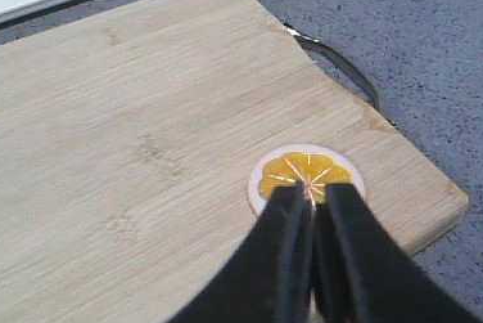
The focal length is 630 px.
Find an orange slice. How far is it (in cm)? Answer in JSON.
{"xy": [314, 165], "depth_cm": 32.0}
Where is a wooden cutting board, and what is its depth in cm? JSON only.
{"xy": [79, 156], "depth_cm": 32.4}
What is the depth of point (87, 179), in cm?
31.3
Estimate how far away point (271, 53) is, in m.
0.386
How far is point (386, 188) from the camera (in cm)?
31.7
